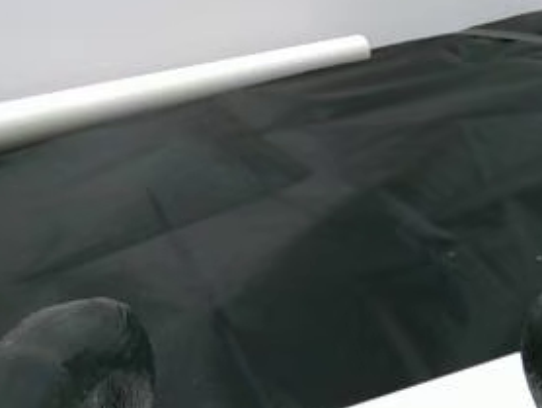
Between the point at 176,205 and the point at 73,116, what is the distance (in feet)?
0.760

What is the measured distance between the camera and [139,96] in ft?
2.101

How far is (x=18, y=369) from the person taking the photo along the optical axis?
7.3cm

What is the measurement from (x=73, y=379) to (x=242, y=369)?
0.586ft

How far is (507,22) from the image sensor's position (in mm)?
789

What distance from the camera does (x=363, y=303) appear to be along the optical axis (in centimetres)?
28.1

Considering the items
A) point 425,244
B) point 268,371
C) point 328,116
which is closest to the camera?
point 268,371

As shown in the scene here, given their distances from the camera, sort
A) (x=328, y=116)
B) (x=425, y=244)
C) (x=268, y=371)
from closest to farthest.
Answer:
(x=268, y=371), (x=425, y=244), (x=328, y=116)

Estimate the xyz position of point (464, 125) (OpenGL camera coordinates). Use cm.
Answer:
(11.8, 4.7, -48.2)

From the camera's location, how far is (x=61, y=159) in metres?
0.558

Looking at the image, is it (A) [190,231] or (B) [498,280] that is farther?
(A) [190,231]

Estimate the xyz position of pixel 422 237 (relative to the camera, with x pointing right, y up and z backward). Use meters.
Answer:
(0.064, -0.014, -0.330)

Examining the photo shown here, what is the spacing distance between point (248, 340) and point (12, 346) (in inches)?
7.61

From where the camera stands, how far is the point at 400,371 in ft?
0.763

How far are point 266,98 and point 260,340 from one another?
38.4cm

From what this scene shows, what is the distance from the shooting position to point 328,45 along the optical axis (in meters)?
0.714

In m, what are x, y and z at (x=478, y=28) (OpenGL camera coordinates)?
(0.203, 0.170, -0.782)

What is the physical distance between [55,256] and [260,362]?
166 millimetres

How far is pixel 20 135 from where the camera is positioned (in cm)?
60.8

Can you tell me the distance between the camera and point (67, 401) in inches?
2.83

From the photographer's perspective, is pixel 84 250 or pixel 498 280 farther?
pixel 84 250

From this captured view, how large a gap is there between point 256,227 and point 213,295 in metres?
0.075
